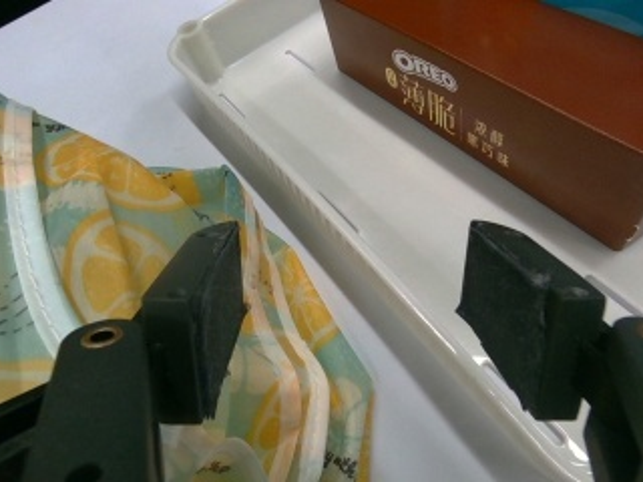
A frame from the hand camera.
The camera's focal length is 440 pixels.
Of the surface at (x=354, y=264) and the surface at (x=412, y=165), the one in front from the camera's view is the surface at (x=354, y=264).
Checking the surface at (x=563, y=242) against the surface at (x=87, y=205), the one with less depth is the surface at (x=87, y=205).
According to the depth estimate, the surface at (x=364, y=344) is 18.2cm from the camera.
